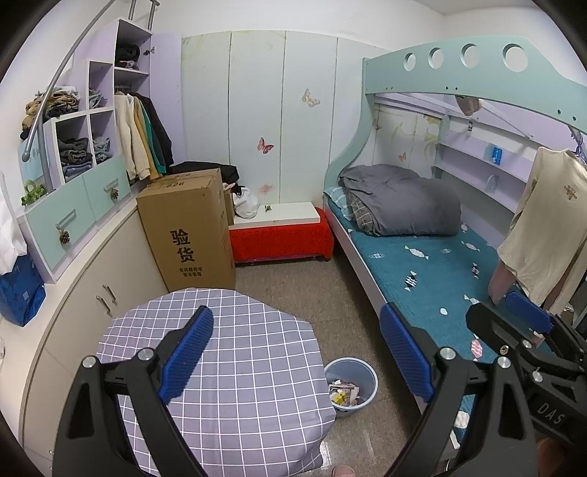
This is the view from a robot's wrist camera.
Identify whichever of the checked cloth table @ 235,360 and the red bench @ 283,239 lies farther from the camera.
The red bench
Which is farther from the spot the photo was taken from, the tall cardboard box @ 191,228 or the white bag @ 246,202?
The white bag
Report the depth value at the grey quilt @ 404,198.
Roughly 4.4 feet
